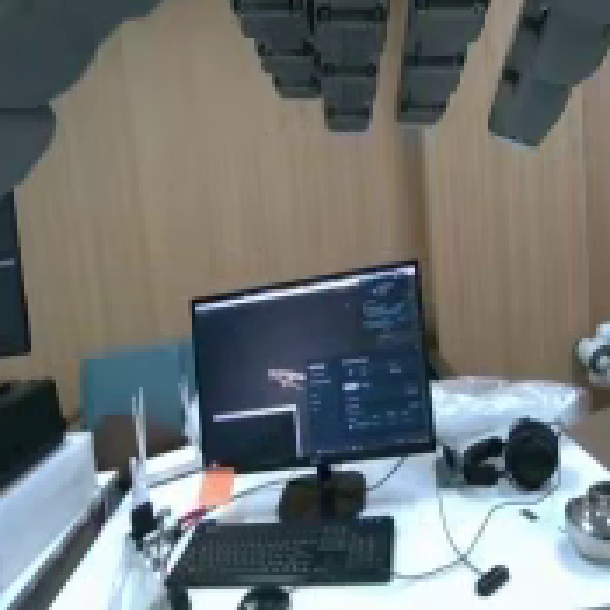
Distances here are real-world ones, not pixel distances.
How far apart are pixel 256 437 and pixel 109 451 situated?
58.89 inches

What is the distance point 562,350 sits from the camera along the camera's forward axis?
2505 mm

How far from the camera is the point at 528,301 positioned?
2.486 metres

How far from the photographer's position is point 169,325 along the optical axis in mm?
2824

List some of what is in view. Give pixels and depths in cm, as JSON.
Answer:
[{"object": "lit monitor", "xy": [311, 374], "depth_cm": 111.0}, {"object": "metal pot", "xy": [601, 521], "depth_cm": 82.8}, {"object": "wooden wall", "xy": [207, 141], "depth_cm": 274.4}, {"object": "keyboard", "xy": [284, 552], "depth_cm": 96.9}]

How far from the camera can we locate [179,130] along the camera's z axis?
274.5 cm

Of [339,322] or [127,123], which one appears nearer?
[339,322]

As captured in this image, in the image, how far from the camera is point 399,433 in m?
1.075

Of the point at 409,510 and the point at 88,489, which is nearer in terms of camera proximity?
the point at 409,510

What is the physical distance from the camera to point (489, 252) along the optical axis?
2.472 m

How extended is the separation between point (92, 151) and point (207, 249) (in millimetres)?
775

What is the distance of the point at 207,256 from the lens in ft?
9.164

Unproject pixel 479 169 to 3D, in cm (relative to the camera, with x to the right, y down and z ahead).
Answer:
(90.6, -53.3, 244.4)

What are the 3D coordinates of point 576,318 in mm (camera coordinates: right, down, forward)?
(1452, 56, 2487)

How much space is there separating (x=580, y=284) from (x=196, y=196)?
7.013 ft

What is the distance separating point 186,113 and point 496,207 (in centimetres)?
175.4

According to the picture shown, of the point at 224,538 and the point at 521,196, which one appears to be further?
the point at 521,196

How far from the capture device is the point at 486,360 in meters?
2.519
